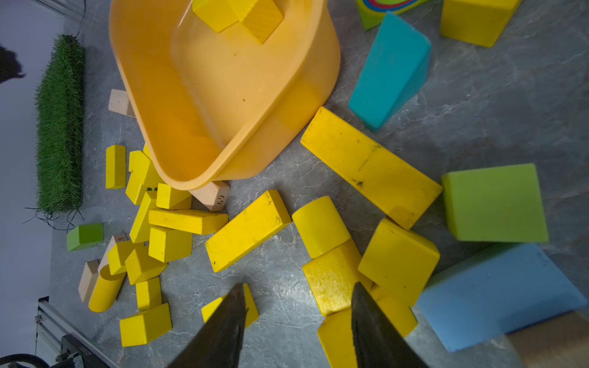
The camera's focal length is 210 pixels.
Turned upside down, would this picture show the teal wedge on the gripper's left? yes
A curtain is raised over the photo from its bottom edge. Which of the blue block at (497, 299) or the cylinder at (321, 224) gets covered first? the blue block
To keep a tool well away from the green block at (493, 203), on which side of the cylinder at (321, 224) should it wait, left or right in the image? left
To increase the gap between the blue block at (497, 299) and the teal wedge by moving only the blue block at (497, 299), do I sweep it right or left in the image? right
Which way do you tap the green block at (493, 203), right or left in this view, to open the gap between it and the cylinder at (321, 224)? right
